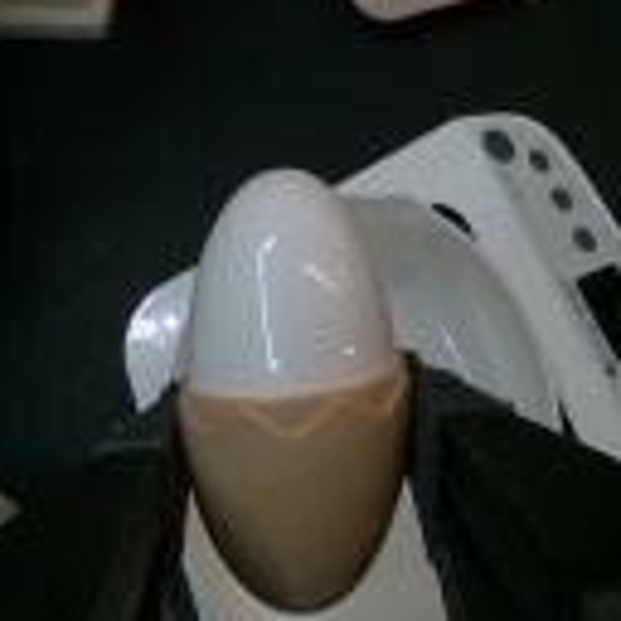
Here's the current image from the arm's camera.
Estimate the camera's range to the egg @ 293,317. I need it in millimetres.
105 mm.

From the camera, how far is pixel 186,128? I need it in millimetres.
374 mm.

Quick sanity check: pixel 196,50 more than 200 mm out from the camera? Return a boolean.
True

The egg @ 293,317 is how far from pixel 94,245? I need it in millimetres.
270 mm.

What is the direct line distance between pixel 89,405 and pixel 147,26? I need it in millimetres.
159 mm.

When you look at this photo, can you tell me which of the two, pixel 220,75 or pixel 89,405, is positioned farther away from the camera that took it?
Pixel 220,75.

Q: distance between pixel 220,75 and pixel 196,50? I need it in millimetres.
19 mm.

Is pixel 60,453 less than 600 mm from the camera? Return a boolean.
True

